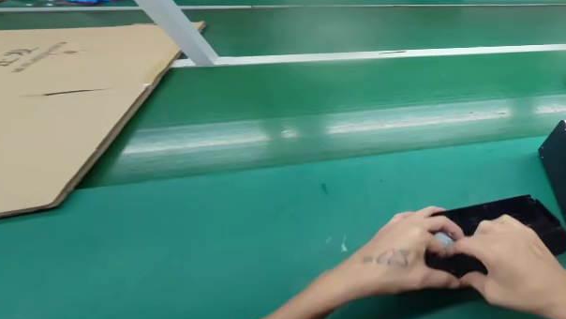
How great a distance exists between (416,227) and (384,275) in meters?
0.067

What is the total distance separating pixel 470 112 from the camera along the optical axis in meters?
0.565

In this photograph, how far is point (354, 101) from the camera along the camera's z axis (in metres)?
0.705

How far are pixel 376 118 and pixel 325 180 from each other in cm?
19.3

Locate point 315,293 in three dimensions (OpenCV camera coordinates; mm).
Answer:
(34, 162, 356)

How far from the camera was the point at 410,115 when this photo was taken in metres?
0.620

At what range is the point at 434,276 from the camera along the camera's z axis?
34.2cm

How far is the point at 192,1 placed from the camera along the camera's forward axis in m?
1.376

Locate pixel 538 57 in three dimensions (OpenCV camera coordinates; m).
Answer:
(0.583, -0.319, 0.546)

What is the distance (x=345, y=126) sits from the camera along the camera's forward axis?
0.660 metres

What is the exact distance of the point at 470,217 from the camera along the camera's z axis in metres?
0.451

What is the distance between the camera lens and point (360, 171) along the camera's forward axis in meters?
0.573

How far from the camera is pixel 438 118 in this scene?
1.926 feet

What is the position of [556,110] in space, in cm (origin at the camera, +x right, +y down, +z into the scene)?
(55.0, -10.8, 48.9)
